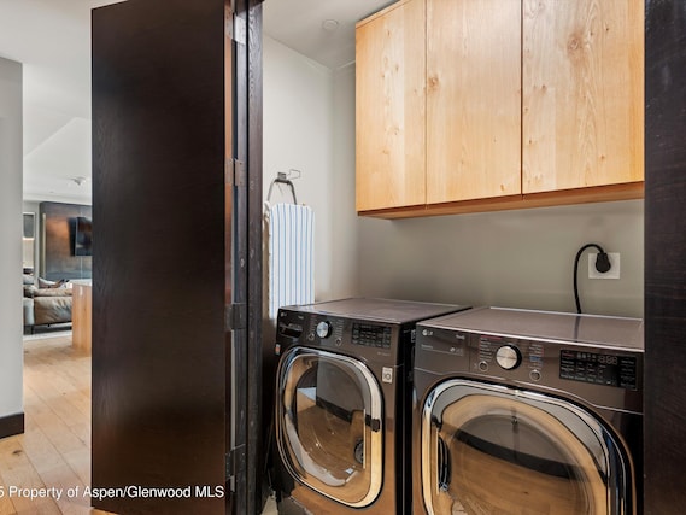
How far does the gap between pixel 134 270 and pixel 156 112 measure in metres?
0.67

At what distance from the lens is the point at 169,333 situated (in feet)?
5.10

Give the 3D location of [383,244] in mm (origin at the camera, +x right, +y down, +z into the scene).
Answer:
(260, -84, 2367)

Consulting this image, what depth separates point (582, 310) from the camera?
5.38ft

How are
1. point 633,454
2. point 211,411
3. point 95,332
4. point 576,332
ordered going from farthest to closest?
point 95,332 > point 211,411 > point 576,332 > point 633,454

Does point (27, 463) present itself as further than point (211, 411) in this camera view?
Yes

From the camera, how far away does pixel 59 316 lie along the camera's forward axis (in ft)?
19.6

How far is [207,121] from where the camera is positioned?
4.75 feet

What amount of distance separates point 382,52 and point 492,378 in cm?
159

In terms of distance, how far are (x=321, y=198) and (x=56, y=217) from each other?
8.16 metres

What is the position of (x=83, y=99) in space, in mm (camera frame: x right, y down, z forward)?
(-2083, -1270, 3031)

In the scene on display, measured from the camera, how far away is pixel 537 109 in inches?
54.4

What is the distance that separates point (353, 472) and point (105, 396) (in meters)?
1.19

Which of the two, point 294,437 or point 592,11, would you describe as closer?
point 592,11

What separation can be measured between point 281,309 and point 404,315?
0.59 metres

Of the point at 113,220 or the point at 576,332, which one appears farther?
the point at 113,220

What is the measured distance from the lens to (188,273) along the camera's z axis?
1.50 m

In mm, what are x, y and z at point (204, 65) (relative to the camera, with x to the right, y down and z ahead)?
(-536, -742, 1455)

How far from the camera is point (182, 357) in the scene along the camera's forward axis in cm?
152

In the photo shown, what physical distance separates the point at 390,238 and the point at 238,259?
111 centimetres

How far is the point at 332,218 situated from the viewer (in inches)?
100

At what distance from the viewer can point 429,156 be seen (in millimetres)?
1702

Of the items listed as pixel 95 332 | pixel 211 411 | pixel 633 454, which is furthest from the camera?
pixel 95 332
